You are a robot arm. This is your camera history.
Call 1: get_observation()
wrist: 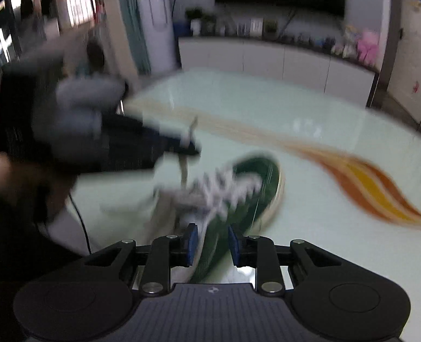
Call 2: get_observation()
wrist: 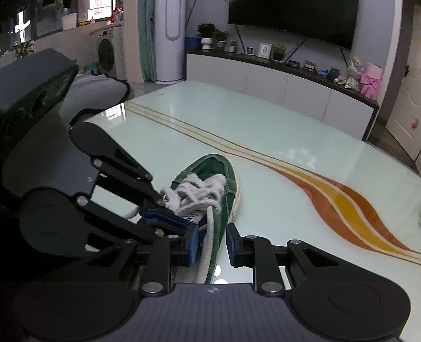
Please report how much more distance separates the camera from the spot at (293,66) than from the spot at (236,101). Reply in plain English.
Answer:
The gap is 102.7 centimeters.
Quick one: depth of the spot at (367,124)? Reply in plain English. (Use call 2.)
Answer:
Estimated at 132.7 centimeters.
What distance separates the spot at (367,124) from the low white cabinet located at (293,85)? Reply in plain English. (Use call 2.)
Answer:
Roughly 76.5 centimeters in a straight line.
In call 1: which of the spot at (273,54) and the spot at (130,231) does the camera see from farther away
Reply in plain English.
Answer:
the spot at (273,54)
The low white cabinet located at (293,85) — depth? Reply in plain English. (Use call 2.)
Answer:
It's about 160.8 centimeters away.
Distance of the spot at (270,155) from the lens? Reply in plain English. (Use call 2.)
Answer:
Its depth is about 43.2 centimeters.
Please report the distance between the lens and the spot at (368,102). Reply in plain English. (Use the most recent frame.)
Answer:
Its depth is about 123.3 centimeters.
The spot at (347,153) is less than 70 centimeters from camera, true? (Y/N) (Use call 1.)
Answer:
Y
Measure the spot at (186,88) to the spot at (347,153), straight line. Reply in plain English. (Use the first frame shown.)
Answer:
approx 50.1 centimeters
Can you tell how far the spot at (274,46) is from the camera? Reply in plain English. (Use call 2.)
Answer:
Estimated at 175.4 centimeters.
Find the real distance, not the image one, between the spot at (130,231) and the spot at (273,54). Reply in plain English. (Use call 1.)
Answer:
It comes to 188.7 centimeters.
